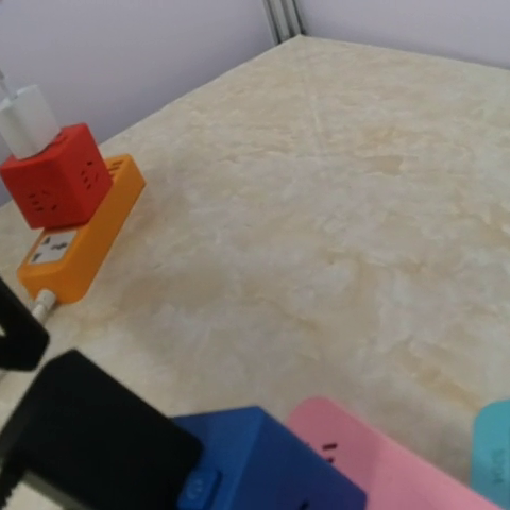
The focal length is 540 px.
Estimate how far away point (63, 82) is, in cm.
58.4
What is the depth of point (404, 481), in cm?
17.6
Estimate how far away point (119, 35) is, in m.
0.605
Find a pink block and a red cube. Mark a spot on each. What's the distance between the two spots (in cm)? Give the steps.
Pink block: pixel (398, 480), depth ≈ 17.7 cm
Red cube: pixel (58, 186), depth ≈ 38.1 cm
Offset across the image ≈ 25.1 cm
Depth offset = 38.1 - 17.7 = 20.4 cm
Straight-line distance = √(offset across the image² + depth offset²) = √(25.1² + 20.4²) = 32.3 cm
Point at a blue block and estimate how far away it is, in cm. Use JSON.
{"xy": [266, 468], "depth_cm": 14.9}
